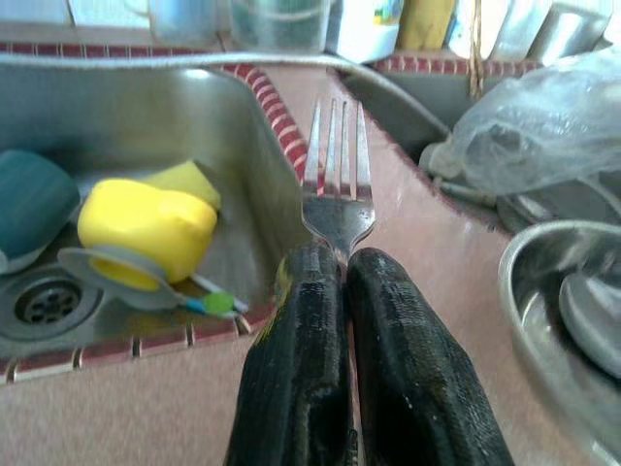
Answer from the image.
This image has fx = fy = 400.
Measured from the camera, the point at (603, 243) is 0.187 meters away.
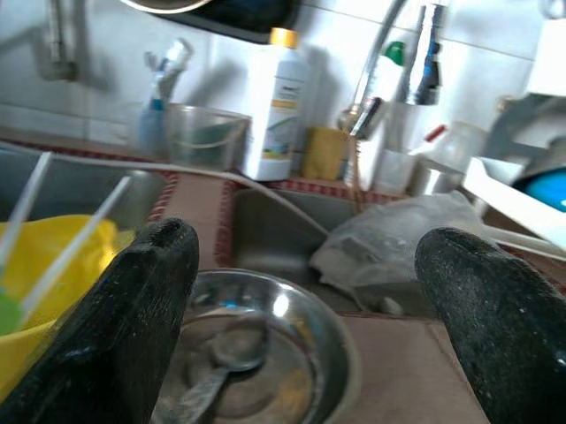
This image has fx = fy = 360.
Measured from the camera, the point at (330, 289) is 0.586 meters away.
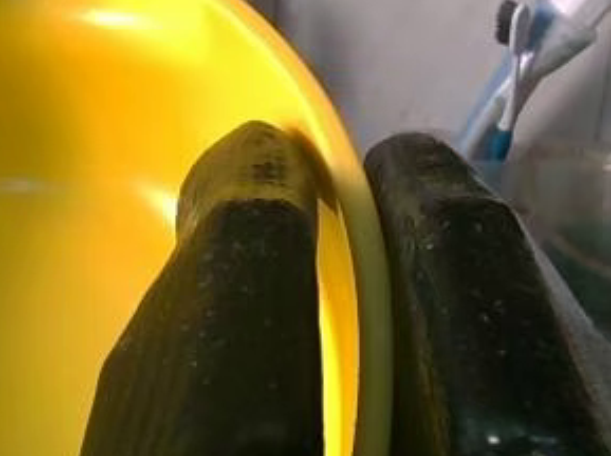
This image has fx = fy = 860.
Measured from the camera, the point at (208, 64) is 0.126 meters away.
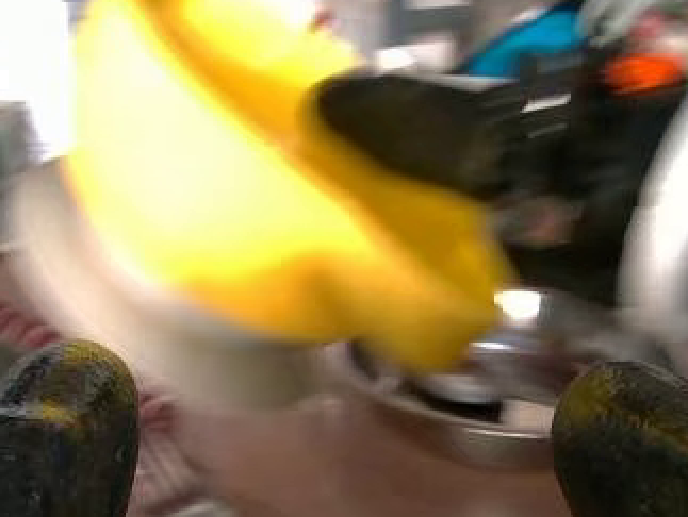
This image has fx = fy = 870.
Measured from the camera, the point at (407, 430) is 0.326 meters away.
